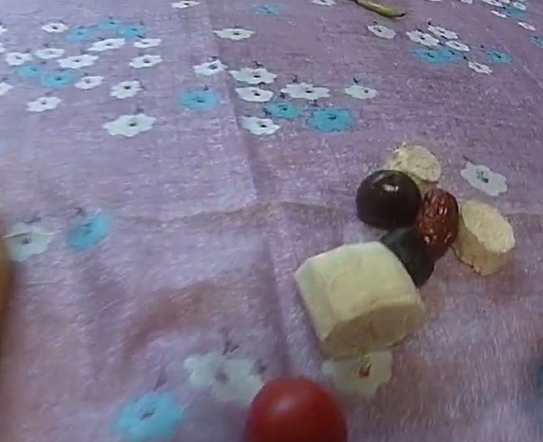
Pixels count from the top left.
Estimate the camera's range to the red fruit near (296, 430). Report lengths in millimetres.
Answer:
Roughly 126 millimetres.
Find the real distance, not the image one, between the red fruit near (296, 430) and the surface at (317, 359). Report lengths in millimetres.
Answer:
Roughly 43 millimetres.
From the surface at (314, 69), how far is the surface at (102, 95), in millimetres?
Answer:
Roughly 131 millimetres.
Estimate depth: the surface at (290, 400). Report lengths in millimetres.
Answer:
Roughly 131 millimetres.
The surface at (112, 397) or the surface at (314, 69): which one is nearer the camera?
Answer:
The surface at (112, 397).
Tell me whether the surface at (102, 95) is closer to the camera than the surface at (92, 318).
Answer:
No.
